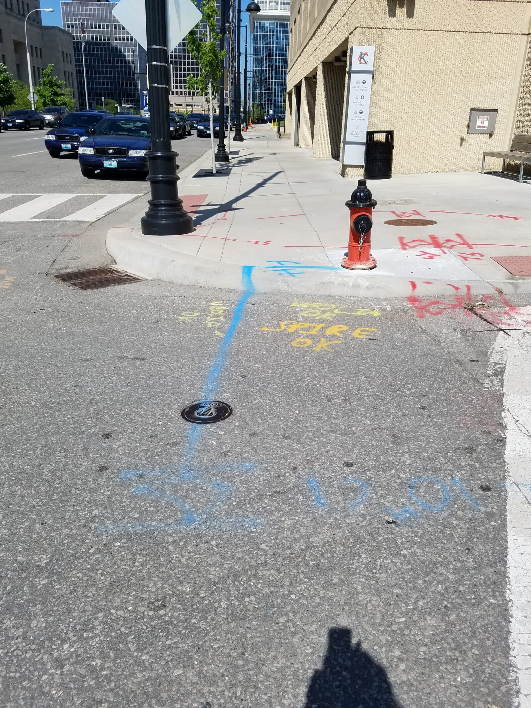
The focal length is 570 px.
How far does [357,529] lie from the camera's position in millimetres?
2664

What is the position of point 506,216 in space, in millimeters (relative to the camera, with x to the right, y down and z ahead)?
(4196, -2400, 9977)

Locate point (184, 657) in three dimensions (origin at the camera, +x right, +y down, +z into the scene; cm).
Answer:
(-29, 108, 203)

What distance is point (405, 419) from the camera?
3.70 m

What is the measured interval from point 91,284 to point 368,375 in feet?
13.1

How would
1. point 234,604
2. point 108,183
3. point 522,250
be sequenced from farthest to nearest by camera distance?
point 108,183 → point 522,250 → point 234,604

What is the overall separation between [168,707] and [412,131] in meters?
16.1

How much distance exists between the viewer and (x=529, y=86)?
590 inches

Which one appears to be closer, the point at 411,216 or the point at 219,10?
the point at 411,216

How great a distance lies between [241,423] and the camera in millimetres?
3631

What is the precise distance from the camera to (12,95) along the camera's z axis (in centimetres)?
5916

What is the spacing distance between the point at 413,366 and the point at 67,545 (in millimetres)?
2960

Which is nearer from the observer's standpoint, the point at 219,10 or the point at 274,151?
the point at 219,10

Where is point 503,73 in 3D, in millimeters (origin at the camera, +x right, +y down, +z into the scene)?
(6391, -7525, 15344)

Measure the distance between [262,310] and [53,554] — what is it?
374 centimetres

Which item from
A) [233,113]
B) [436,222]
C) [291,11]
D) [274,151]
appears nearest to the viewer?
[436,222]

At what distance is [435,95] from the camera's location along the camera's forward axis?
1534cm

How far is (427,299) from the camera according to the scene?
20.6 ft

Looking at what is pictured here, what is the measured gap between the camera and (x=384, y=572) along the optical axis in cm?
242

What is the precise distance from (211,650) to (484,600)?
1.09 metres

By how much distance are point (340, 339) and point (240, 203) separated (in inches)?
293

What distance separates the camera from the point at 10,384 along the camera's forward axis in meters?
4.21

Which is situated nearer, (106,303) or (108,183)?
(106,303)
